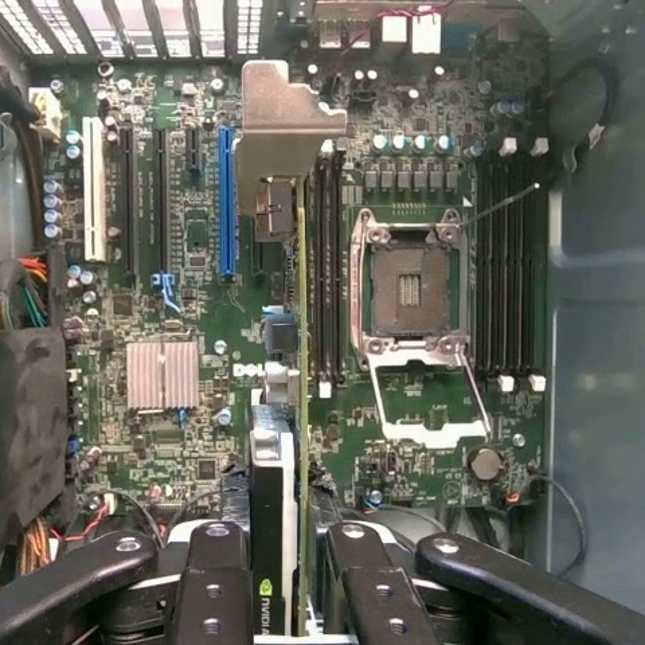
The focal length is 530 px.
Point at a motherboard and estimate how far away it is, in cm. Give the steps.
Position in the image: (426, 258)
Endpoints: (66, 280), (544, 267)
Size in the image = √((544 - 66)² + (280 - 267)²) = 478 px
Physical size ≈ 30.4 cm
Distance from the camera = focal length × physical size / size in the image = 530 × 30.4 / 478 = 33.7 cm
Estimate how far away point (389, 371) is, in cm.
33.9
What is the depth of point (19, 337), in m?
0.252
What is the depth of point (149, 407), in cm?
33.0
